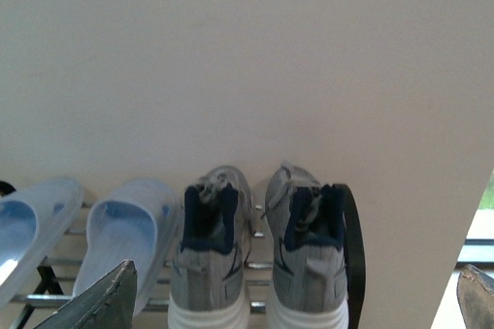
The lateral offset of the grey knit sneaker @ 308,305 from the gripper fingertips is 2.8 cm to the right.
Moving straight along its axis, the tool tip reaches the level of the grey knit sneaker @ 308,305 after 16.7 cm.
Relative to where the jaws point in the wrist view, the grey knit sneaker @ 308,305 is 19.0 cm down.
